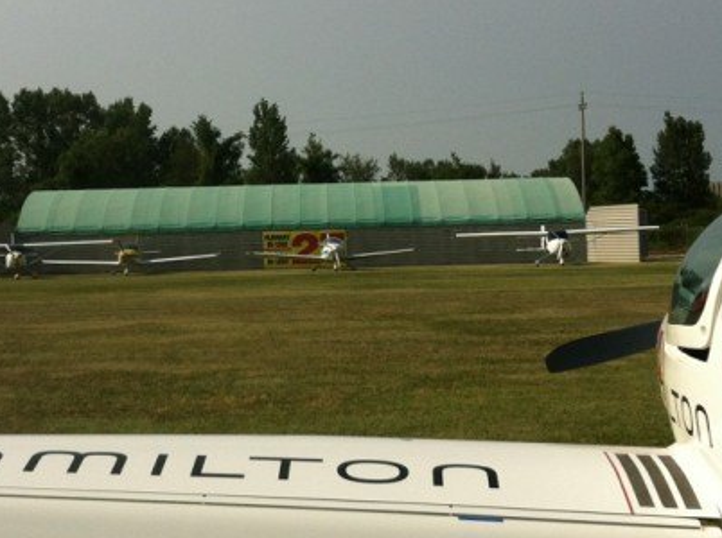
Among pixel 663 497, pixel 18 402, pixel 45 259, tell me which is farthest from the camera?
pixel 45 259

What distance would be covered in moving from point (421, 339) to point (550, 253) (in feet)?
120

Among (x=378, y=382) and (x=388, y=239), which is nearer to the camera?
(x=378, y=382)

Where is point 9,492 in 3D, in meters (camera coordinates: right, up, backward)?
(-1.19, -0.76, -3.83)

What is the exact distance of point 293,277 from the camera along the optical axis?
46.4m

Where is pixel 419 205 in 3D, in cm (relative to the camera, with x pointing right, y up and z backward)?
(317, 354, -6357)

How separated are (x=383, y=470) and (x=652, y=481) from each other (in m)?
0.99

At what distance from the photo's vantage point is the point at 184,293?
3481 cm

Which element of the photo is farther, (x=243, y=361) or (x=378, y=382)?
(x=243, y=361)

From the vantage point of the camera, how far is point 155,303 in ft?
95.9

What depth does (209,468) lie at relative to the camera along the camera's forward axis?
4130mm

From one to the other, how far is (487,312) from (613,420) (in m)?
13.2

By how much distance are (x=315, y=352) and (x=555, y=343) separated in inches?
134

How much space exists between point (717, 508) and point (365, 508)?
1244mm

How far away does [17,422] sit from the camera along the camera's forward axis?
10331 millimetres

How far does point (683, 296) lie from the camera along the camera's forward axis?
502 cm

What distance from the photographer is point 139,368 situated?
1464 cm

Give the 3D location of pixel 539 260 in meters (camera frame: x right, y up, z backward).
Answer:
(8.82, 0.43, -57.82)

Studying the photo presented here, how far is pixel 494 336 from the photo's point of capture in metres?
18.2

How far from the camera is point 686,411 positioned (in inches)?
186

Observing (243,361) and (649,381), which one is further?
(243,361)

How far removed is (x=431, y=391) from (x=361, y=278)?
3049 centimetres

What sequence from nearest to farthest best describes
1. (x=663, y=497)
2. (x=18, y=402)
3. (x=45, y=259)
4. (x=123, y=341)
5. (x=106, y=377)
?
(x=663, y=497), (x=18, y=402), (x=106, y=377), (x=123, y=341), (x=45, y=259)
